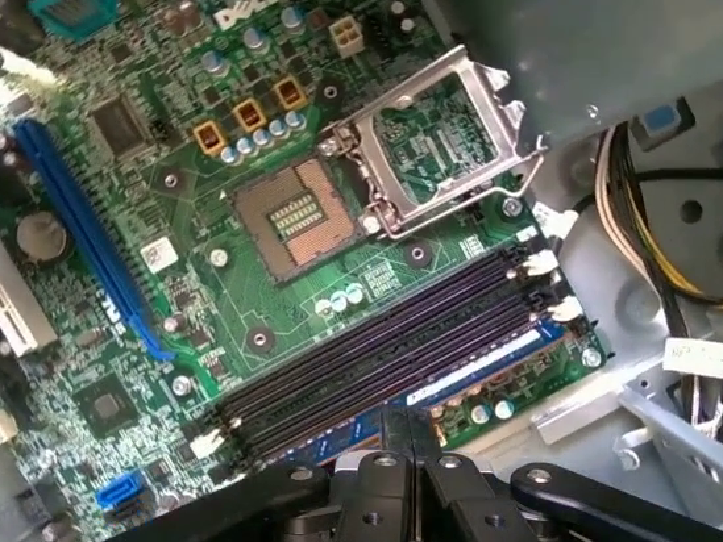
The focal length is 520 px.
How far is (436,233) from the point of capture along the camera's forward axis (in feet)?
0.710

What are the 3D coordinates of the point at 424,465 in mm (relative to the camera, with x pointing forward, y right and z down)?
(117, 14, 44)

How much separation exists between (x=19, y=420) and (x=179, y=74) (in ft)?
0.519

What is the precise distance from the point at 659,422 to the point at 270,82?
0.201 m

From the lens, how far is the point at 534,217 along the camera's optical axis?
0.707 feet

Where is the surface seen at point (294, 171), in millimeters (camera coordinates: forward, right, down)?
(212, -27, -41)

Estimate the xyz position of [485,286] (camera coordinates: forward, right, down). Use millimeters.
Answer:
(212, 51, 6)

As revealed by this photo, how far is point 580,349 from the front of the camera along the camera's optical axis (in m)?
0.220

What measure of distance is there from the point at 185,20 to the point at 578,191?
0.180 metres

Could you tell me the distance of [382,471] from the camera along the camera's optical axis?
0.110m

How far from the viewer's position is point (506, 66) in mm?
185

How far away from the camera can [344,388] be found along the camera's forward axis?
0.709 ft

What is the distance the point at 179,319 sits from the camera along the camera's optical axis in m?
0.215

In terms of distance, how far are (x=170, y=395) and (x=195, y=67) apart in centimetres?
13.8

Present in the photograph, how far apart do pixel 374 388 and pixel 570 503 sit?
12.4 cm

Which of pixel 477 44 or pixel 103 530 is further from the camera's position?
pixel 103 530

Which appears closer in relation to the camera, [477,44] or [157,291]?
[477,44]

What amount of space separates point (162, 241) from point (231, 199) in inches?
1.36

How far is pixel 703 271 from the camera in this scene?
22.6cm

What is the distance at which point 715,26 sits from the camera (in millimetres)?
91
